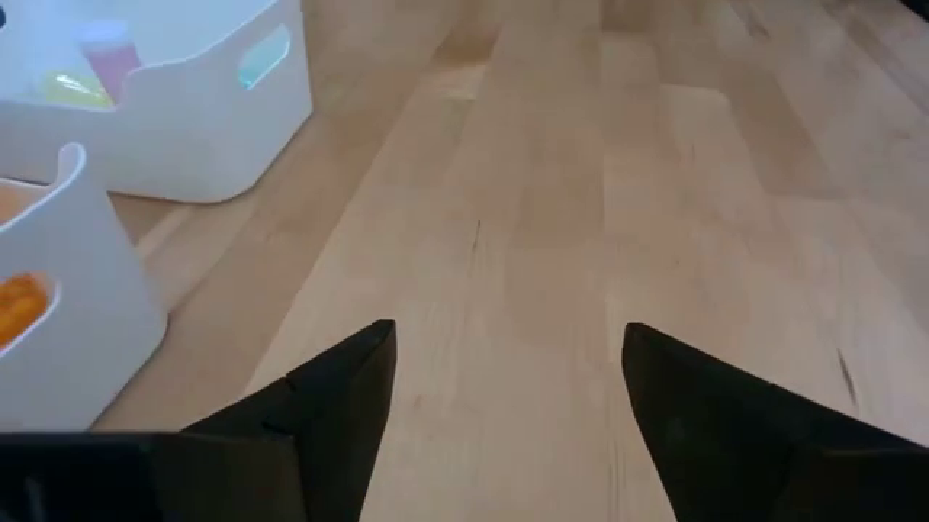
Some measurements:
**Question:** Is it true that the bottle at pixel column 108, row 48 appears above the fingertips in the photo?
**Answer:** Yes.

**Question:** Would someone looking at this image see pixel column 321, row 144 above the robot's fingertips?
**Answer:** Yes.

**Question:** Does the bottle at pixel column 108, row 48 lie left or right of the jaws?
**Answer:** My answer: left.

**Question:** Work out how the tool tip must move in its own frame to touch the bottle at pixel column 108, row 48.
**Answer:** It's 20.4 cm to the left, 8.0 cm up and 17.6 cm forward in the gripper's frame.

